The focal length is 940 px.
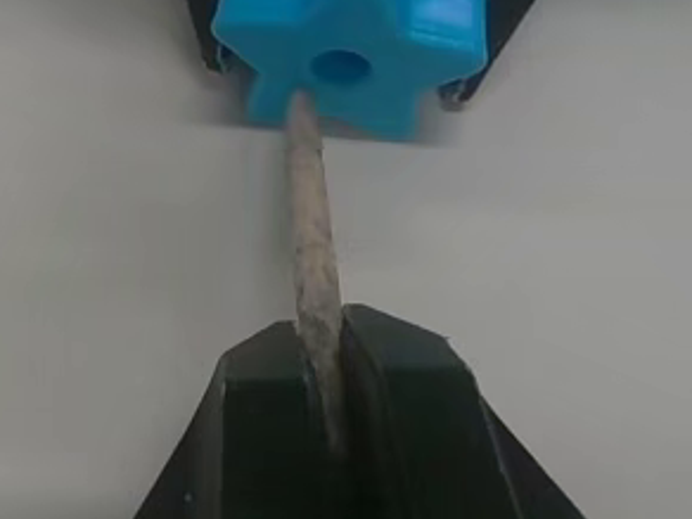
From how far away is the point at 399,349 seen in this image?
81mm

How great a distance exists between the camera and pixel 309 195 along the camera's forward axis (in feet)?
0.377

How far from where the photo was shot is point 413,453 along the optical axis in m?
0.068

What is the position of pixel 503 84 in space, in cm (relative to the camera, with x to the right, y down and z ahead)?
(2.3, -2.6, 14.1)

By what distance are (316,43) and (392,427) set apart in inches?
2.53

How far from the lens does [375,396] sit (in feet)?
0.243

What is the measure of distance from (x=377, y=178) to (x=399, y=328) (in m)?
0.048

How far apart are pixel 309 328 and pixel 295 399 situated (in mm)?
20

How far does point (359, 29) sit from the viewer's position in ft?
0.387

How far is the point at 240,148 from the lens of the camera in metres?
0.132

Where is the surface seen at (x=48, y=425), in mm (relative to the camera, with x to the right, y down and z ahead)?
(-35, 20, 108)

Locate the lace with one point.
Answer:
[309, 264]

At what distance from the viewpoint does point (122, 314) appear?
117 mm

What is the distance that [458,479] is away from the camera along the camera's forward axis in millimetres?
67
